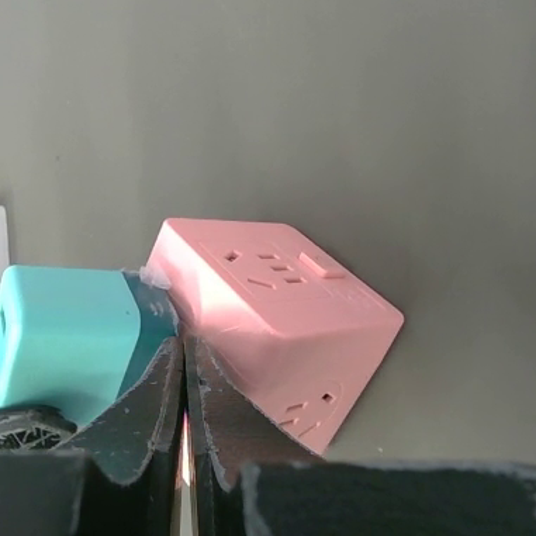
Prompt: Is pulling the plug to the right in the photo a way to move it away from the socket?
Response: No.

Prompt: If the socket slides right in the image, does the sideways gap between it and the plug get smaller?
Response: No.

